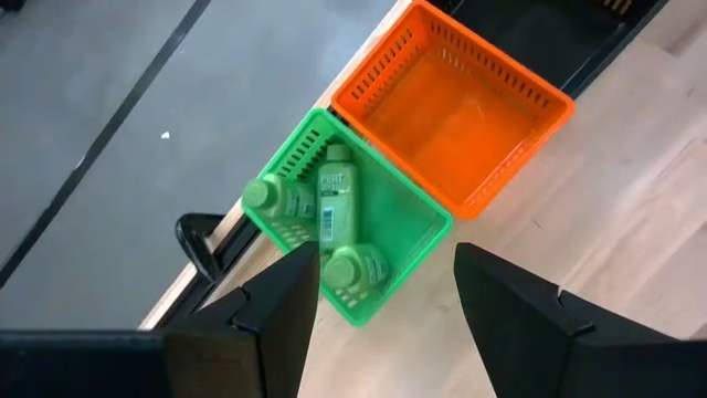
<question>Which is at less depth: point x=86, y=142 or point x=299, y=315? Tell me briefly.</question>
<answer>Point x=299, y=315 is closest.</answer>
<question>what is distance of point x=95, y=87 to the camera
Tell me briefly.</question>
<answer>Point x=95, y=87 sits about 1.68 m away.</answer>
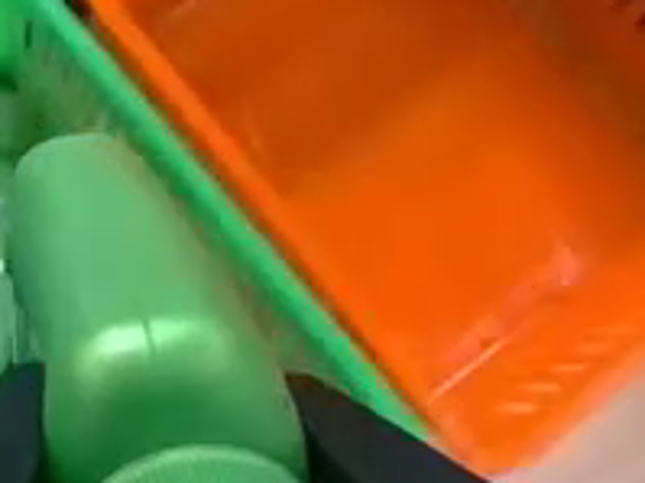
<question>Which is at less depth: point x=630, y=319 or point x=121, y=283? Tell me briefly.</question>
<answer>Point x=121, y=283 is closest.</answer>
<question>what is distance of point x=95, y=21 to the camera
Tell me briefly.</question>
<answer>Point x=95, y=21 sits about 0.22 m away.</answer>
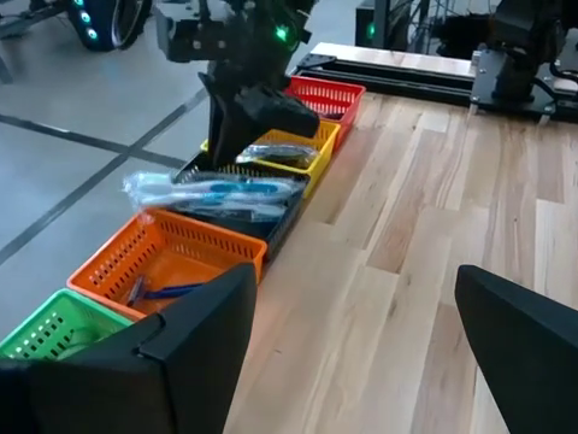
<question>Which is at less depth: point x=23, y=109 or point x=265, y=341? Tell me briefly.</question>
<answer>Point x=265, y=341 is closest.</answer>
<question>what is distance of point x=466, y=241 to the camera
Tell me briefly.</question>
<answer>Point x=466, y=241 sits about 0.43 m away.</answer>
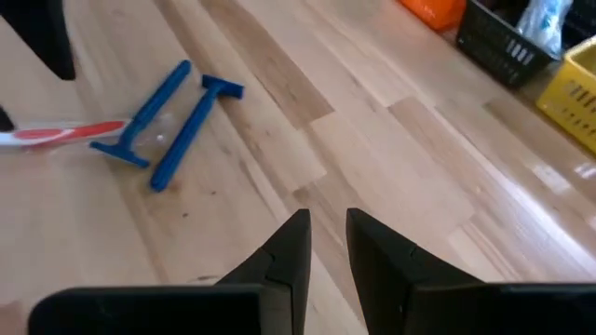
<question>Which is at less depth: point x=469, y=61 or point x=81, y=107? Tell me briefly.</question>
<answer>Point x=81, y=107 is closest.</answer>
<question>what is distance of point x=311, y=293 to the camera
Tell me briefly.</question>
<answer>Point x=311, y=293 sits about 0.19 m away.</answer>
